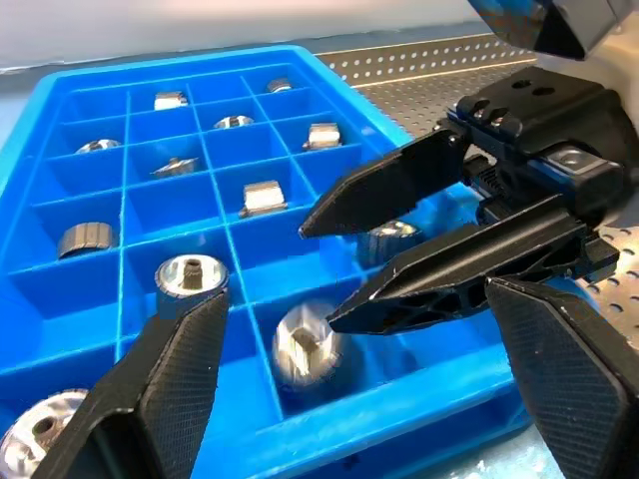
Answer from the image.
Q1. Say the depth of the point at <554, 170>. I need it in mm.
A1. The camera is 114 mm from the point at <554, 170>.

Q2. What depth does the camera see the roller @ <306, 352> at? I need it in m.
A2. 0.164 m or so.

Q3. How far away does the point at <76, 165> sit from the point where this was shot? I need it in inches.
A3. The depth is 9.8 in.

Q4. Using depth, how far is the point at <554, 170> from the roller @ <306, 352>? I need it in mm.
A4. It comes to 112 mm.

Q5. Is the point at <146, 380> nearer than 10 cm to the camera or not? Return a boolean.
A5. true

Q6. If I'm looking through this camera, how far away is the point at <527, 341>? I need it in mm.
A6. About 88 mm from the camera.

